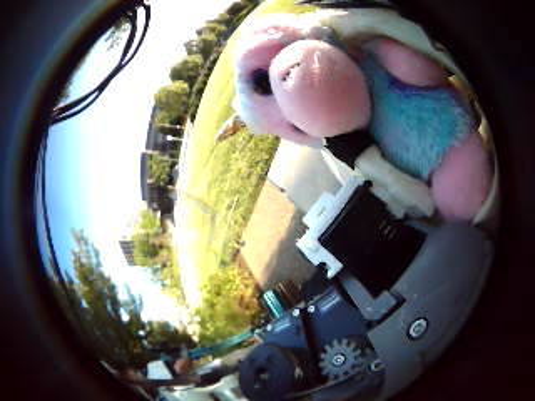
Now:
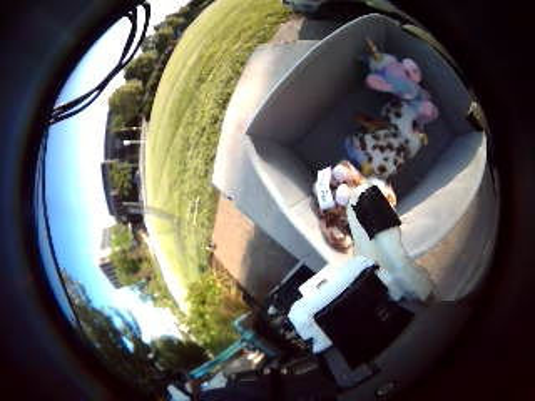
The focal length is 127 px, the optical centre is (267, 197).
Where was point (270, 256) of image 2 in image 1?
[297, 257]
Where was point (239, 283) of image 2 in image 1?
[259, 283]
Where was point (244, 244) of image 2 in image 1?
[274, 245]
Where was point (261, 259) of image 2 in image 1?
[287, 261]
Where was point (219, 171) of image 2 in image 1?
[276, 167]
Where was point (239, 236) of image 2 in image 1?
[271, 236]
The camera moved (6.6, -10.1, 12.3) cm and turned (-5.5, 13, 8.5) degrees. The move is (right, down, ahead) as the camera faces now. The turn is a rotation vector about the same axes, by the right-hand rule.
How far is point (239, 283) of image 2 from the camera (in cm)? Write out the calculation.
In image 1: (259, 283)
Lens distortion: too large to triangulate
Estimated depth ≈ 160.3 cm
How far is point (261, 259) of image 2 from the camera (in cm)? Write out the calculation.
In image 1: (287, 261)
Lens distortion: small
With the camera's turn undone = (287, 261) rotated by (5.5, -13, -8.5) degrees = (266, 244)
Parallax in y = 244 − 259 = -15 px
Pixels from centre = 244 − 197 = 47 px
Depth = (focal length × move down − pixels from centre × move ahead) / parallax = (127 × (-10.1) − 47 × 12.3) / (-15) = (-1282.7 − 578.1) / (-15) = -1860.8 / (-15) = 124.1 cm
